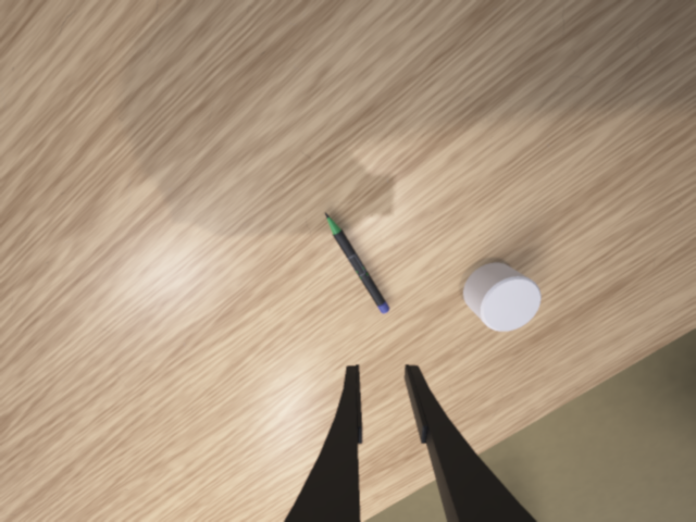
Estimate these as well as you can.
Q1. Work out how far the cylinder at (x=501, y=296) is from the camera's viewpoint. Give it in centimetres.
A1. 19.5 cm

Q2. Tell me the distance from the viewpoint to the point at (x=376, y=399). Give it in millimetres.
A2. 256 mm

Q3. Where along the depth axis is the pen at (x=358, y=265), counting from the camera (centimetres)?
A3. 20.1 cm

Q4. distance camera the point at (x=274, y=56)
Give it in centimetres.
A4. 16.1 cm

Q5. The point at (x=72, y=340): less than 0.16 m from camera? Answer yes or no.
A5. no

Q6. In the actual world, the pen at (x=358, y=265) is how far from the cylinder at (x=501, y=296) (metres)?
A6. 0.100 m

